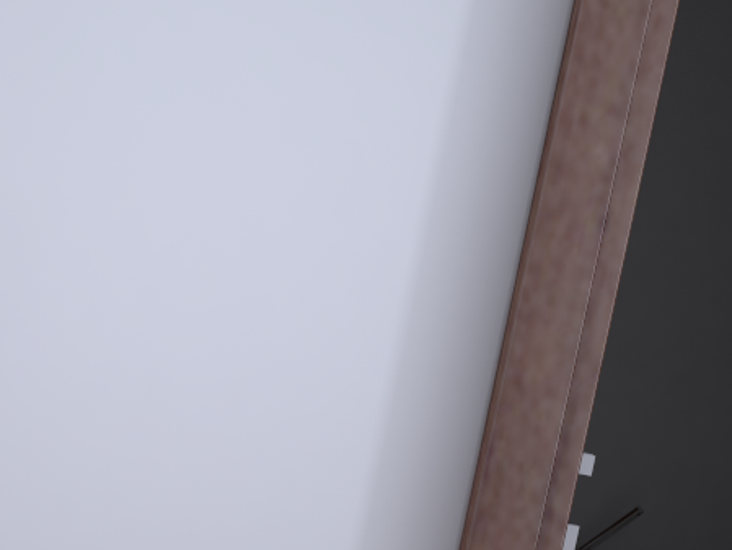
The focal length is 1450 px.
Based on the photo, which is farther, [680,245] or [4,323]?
[680,245]

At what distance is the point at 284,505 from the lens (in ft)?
4.01

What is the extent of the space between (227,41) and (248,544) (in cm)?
42

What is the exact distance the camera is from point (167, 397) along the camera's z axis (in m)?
1.20

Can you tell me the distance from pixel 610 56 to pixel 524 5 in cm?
9

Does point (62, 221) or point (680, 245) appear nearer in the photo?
point (62, 221)

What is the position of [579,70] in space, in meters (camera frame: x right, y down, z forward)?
(0.17, -0.16, 1.18)

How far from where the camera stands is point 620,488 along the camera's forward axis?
407 cm

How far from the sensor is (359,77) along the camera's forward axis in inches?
47.5

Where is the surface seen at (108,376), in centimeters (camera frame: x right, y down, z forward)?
(-21, 8, 119)

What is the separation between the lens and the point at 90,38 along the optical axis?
117 centimetres

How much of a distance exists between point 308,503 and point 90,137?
36 centimetres

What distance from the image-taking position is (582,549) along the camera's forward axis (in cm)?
388

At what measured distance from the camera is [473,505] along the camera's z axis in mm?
1201

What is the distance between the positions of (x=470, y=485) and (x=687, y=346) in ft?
9.63

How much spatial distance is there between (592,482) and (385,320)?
2945 mm

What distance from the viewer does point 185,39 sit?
118 centimetres

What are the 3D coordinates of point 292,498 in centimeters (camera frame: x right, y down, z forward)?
(-6, 19, 122)

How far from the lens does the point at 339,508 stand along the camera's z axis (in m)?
1.23

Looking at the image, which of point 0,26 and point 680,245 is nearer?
point 0,26

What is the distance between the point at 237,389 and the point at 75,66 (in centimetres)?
30
